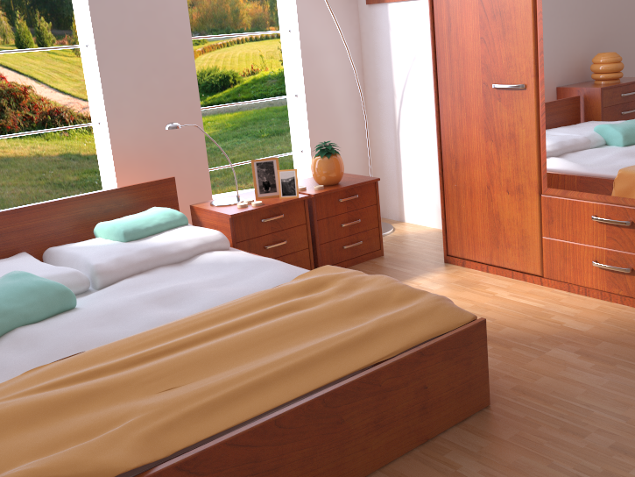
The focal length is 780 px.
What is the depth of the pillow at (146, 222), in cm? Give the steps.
Opposite edges: (97, 237), (182, 212)
Real size ~ 39.0 cm
Size in pixels = sqrt((182 - 97)**2 + (237 - 212)**2) = 89 px
Distance from the camera = focal length * real size / size in pixels = 780 * 39.0 / 89 = 341.8 cm
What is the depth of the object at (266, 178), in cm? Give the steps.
Opposite edges: (264, 158), (268, 197)
Real size ~ 19.5 cm
Size in pixels = sqrt((268 - 264)**2 + (197 - 158)**2) = 39 px
Distance from the camera = focal length * real size / size in pixels = 780 * 19.5 / 39 = 390.0 cm
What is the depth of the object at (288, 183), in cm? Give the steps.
Opposite edges: (287, 169), (289, 196)
Real size ~ 13.0 cm
Size in pixels = sqrt((289 - 287)**2 + (196 - 169)**2) = 27 px
Distance from the camera = focal length * real size / size in pixels = 780 * 13.0 / 27 = 375.6 cm
